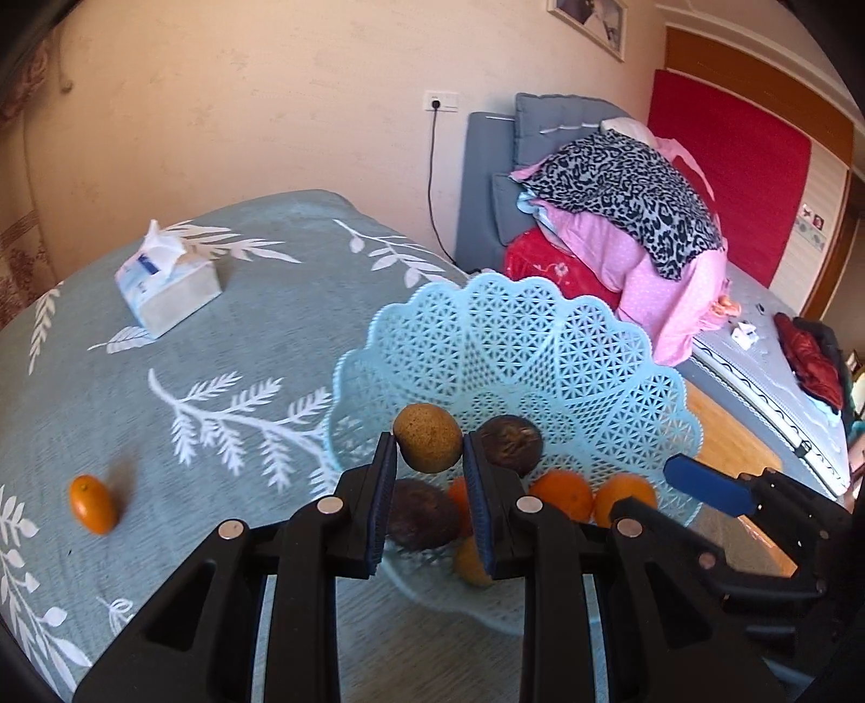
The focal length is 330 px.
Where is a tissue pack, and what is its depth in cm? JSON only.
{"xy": [164, 282], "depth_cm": 22.9}
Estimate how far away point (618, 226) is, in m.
0.966
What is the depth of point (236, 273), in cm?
31.7
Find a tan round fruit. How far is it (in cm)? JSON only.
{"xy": [426, 443], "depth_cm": 11.4}
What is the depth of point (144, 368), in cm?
21.3
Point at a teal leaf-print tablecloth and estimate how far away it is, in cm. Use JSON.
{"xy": [215, 352], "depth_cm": 23.8}
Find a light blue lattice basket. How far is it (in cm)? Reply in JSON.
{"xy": [540, 346], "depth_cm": 23.5}
